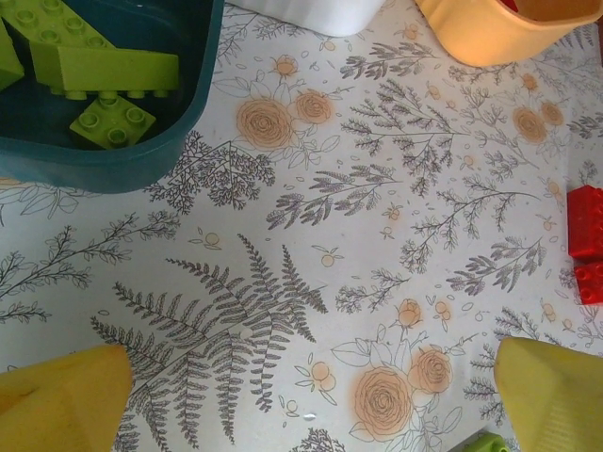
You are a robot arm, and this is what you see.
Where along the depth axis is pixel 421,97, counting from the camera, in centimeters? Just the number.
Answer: 31.1
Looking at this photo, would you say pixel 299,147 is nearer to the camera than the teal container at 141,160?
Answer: no
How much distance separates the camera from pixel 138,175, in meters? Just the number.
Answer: 0.179
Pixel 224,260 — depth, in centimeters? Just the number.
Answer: 21.5
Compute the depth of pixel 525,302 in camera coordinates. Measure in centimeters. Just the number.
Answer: 27.7
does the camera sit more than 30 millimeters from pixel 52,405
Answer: yes
